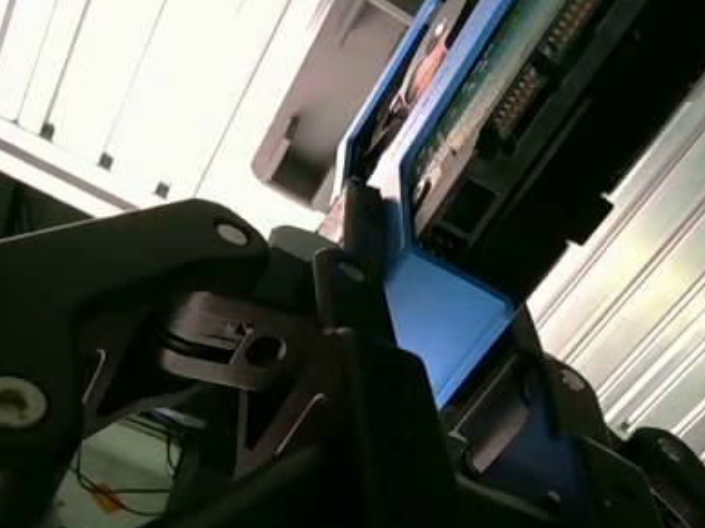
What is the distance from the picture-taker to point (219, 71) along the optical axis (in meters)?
0.453

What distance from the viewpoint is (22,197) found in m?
1.321

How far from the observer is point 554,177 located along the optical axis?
0.125 m

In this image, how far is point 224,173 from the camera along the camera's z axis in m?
0.483

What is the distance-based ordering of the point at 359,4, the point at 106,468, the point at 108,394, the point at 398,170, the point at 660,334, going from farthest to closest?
1. the point at 106,468
2. the point at 660,334
3. the point at 359,4
4. the point at 398,170
5. the point at 108,394

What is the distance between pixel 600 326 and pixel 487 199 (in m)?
0.431

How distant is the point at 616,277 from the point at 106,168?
357 millimetres

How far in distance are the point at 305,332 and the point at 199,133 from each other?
384 mm

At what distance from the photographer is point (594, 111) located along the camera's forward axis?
120 millimetres

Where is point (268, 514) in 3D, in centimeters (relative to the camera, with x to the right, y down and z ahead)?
(-0.9, 2.6, 7.3)

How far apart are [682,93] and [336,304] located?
66 millimetres

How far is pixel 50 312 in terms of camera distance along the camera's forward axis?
0.081 m

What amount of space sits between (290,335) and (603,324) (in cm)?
46.0

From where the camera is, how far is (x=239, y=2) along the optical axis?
43.3cm

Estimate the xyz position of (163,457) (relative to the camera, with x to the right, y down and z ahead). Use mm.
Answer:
(-392, 402, 1477)

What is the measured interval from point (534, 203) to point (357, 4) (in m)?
0.293

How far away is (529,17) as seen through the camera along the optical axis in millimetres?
134

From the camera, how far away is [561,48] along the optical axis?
0.393 ft

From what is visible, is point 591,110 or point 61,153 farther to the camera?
point 61,153

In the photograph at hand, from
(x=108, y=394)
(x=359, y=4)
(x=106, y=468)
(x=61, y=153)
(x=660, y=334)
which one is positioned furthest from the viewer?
(x=106, y=468)

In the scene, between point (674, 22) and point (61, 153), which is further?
point (61, 153)

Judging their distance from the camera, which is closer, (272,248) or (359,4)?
(272,248)

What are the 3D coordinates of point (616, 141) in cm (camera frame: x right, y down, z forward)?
(4.4, -2.1, 12.1)
